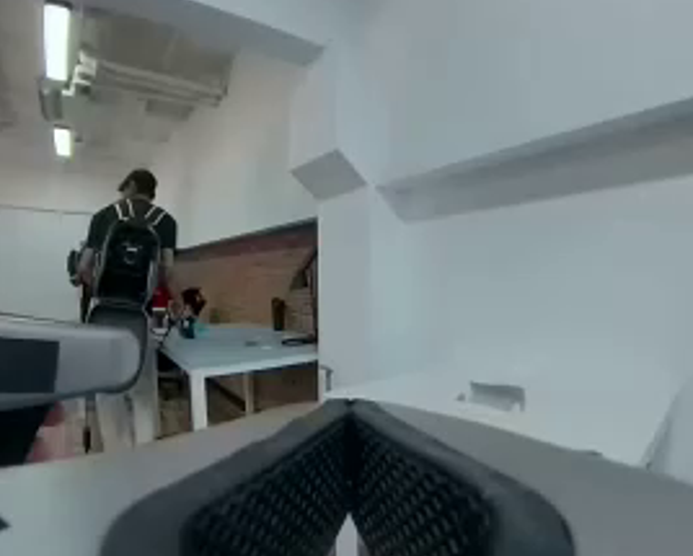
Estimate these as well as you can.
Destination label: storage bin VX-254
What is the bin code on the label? The bin code is VX-254.
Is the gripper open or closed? The gripper looks closed, with its fingertips touching.
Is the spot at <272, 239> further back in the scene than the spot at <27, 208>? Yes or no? No.
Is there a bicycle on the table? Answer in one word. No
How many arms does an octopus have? An octopus has eight arms.
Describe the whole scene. A person wearing a dark backpack stands with their back to the camera near a table in a white-walled room with lights on the ceiling. Part of the wall behind the table is brick. Dark textured gripper fingers are in the foreground, with a white surface to the right.
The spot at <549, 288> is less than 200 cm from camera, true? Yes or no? Yes.
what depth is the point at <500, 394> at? 97 cm.
